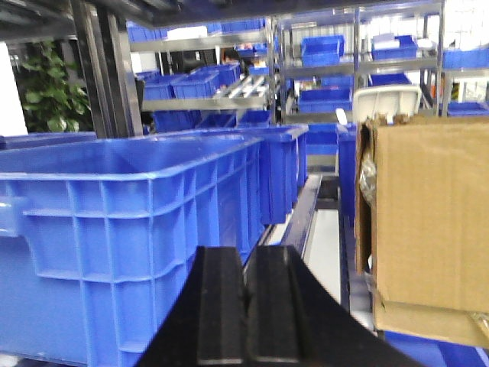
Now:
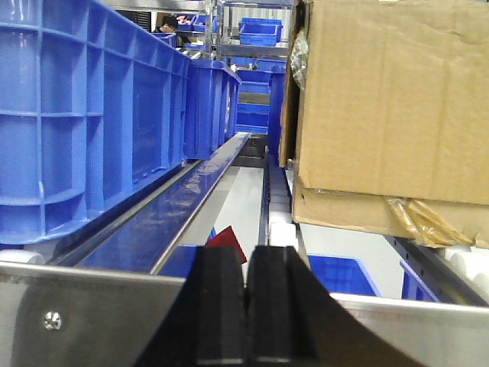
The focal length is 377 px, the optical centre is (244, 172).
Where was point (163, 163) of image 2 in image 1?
[244, 247]
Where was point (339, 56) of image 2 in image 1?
[408, 180]
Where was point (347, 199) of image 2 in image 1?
[428, 311]
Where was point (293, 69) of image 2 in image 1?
[362, 189]
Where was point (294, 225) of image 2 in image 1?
[376, 332]
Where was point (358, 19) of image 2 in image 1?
[424, 145]
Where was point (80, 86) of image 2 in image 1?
[180, 237]
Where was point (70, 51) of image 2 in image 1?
[172, 214]
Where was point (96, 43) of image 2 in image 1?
[190, 194]
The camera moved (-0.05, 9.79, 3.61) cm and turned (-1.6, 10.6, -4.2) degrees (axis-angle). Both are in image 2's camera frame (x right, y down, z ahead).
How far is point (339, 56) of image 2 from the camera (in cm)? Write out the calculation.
Same point in image 1: (408, 180)
Lens distortion: small
With the camera's turn undone = (408, 180) rotated by (1.6, -10.6, 4.2) degrees = (330, 178)
Parallax in y = 178 − 56 = 122 px
Pixels from centre = 178 − 172 = 6 px
Depth = (focal length × move down − pixels from centre × move ahead) ÷ parallax = (377 × 9.79 − 6 × 3.61) ÷ 122 = (3690.83 − 21.66) ÷ 122 = 3669.17 ÷ 122 = 30.1 cm
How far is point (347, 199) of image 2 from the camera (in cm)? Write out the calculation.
Same point in image 1: (428, 311)
Lens distortion: small
With the camera's turn undone = (428, 311) rotated by (1.6, -10.6, 4.2) degrees = (337, 300)
Parallax in y = 300 − 199 = 101 px
Pixels from centre = 300 − 172 = 128 px
Depth = (focal length × move down − pixels from centre × move ahead) ÷ parallax = (377 × 9.79 − 128 × 3.61) ÷ 101 = (3690.83 − 462.08) ÷ 101 = 3228.75 ÷ 101 = 32.0 cm
